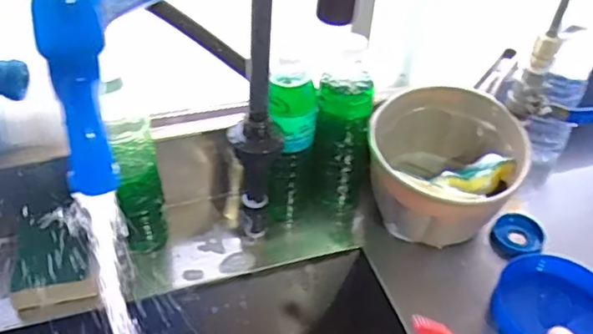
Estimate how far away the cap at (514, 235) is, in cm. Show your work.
Endpoints: (489, 235), (545, 235)
Real span ≈ 6.4 cm
Apparent span = 545 − 489 = 56 px
Focal length ≈ 600 px
Depth = focal length × real span / apparent span = 600 × 6.4 / 56 = 68.6 cm
